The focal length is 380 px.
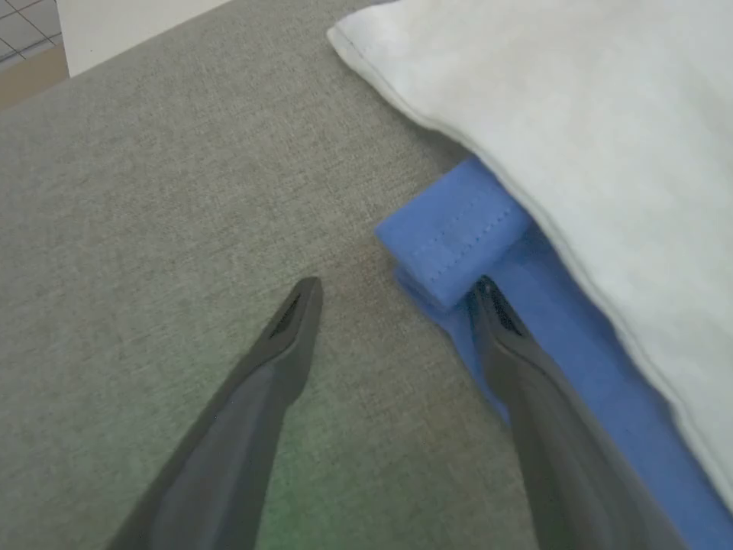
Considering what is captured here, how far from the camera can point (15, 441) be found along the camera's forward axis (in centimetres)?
10.7

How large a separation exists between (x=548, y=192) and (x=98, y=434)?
0.441 feet

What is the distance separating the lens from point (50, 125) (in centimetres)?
14.0

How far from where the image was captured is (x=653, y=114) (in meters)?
0.096

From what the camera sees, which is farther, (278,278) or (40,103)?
(40,103)

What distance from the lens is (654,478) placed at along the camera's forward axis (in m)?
0.080

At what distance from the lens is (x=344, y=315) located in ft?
0.331

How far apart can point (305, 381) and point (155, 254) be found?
6.3cm

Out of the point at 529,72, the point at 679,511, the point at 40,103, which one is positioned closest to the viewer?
the point at 679,511

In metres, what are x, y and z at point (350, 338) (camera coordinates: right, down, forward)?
(-0.004, 0.016, 0.099)

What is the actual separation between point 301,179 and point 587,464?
0.098m

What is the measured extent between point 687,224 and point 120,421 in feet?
0.521

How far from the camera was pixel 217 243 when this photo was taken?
0.112 m

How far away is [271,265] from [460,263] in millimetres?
54

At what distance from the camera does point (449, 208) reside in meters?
0.089

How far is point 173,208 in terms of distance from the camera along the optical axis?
0.387 feet

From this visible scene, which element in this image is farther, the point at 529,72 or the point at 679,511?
the point at 529,72

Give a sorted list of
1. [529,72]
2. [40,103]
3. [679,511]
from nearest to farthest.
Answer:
[679,511] < [529,72] < [40,103]

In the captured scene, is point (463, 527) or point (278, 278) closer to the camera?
point (463, 527)

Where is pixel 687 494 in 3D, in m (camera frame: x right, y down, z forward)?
(0.072, 0.049, 0.079)

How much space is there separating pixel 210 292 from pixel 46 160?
8.9 centimetres

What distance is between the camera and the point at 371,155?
0.112 m

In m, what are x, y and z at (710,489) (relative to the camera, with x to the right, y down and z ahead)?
(0.077, 0.048, 0.078)
